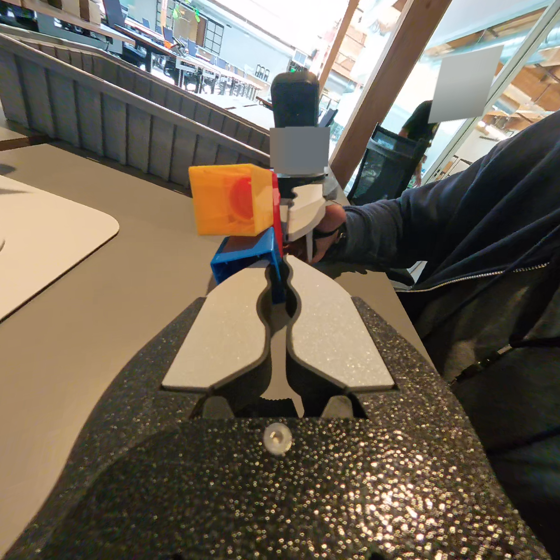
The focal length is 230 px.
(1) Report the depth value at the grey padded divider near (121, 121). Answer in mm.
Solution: ~336 millimeters.
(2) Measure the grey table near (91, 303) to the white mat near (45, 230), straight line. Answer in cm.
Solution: ~9.7 centimeters.
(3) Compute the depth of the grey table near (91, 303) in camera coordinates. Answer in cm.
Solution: ~18.6 centimeters.
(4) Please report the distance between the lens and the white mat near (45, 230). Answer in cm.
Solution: ~21.6 centimeters.
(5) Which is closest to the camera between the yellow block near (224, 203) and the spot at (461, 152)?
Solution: The yellow block near (224, 203).
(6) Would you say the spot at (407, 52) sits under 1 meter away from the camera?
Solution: No.
